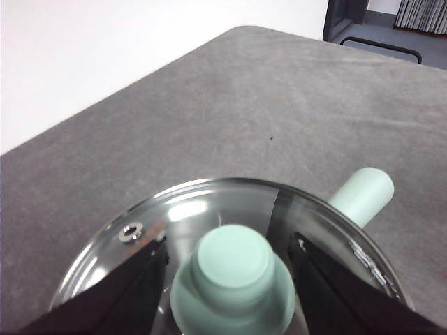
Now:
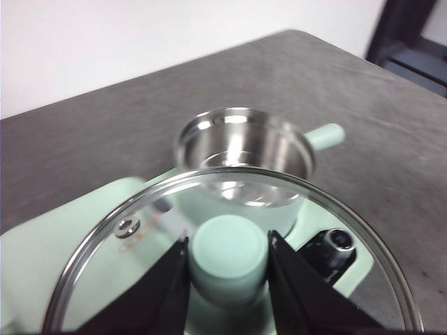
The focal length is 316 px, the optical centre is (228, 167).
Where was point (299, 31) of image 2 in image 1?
[249, 26]
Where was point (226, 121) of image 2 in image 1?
[170, 219]
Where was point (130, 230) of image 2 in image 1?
moved
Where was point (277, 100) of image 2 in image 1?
[246, 122]
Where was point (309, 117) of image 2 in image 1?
[295, 138]
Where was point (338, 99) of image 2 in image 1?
[324, 103]
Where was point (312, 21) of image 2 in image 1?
[261, 11]
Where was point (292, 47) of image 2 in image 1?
[247, 47]
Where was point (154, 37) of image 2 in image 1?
[49, 73]
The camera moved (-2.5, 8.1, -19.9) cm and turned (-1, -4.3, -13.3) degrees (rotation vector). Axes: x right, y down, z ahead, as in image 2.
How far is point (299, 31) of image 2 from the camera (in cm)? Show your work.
Match in image 1: (249, 26)
Lens distortion: small
Without the rotation = (249, 26) rotated by (1, 4.3, 13.3) degrees = (306, 29)
Shift in x = 306 - 299 = 7 px, too small to triangulate
Depth ≈ 95.7 cm
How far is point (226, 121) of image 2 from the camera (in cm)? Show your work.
Match in image 1: (170, 219)
Lens distortion: small
Without the rotation = (170, 219) rotated by (1, 4.3, 13.3) degrees = (185, 201)
Shift in y = 201 - 121 = 80 px
Pixels from centre = 201 - 167 = 34 px
Depth = (focal length · move down - pixels from centre · move ahead) / shift = (316 · 8.1 - 34 · (-19.9)) / 80 = (2559.6 - (-676.6)) / 80 = 3236.2 / 80 = 40.5 cm
